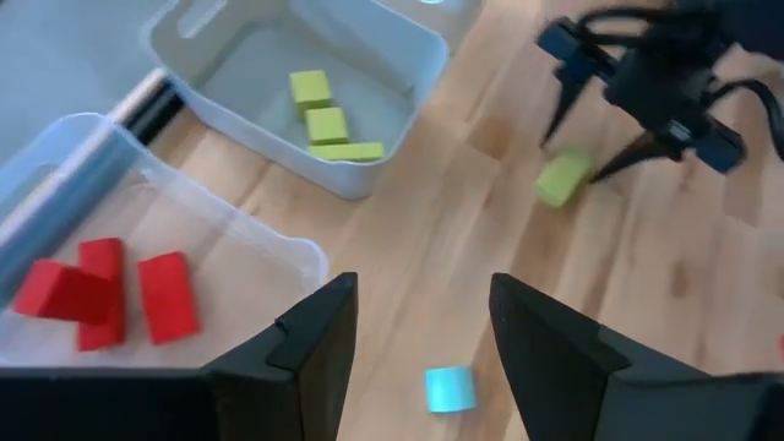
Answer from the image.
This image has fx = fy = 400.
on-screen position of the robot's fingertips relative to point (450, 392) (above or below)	above
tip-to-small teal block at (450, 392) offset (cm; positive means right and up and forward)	+3.0, -16.0, +13.4
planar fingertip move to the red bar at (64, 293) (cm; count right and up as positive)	-20.0, -5.9
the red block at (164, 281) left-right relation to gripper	left
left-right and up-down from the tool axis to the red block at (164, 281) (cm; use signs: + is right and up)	-17.4, -7.9
